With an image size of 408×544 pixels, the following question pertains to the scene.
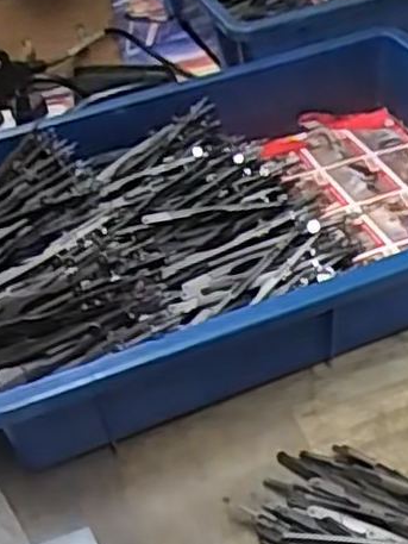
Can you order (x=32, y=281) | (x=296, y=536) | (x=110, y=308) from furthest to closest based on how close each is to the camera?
(x=32, y=281)
(x=110, y=308)
(x=296, y=536)

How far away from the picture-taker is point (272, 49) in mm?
727

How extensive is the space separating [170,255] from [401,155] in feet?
0.845

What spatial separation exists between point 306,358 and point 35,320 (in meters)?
0.169

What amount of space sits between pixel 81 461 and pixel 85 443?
0.015m

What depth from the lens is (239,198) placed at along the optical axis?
57.6cm

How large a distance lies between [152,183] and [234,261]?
0.353 ft

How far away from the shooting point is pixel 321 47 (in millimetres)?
730

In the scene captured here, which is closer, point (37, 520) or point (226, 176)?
point (37, 520)

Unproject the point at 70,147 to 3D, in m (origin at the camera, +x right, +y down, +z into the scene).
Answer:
(-0.097, -0.090, 0.621)

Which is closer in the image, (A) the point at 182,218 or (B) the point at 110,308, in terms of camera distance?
(B) the point at 110,308

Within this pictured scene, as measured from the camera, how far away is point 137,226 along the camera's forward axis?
56.7 cm

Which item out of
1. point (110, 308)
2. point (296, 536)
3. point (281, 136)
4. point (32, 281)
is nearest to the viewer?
point (296, 536)

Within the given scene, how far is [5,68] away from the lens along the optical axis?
817mm

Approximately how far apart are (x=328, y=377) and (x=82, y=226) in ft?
0.610

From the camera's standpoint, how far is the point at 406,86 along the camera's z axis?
2.395 feet

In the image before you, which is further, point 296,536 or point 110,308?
point 110,308

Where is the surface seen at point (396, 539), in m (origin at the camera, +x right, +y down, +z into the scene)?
(0.097, 0.135, 0.402)

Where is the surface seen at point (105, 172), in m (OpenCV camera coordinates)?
(-0.073, -0.074, 0.631)

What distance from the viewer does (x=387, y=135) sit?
72.4cm

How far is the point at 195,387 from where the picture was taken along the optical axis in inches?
19.22

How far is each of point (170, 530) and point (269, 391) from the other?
121mm

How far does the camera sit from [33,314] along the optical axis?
1.647 feet
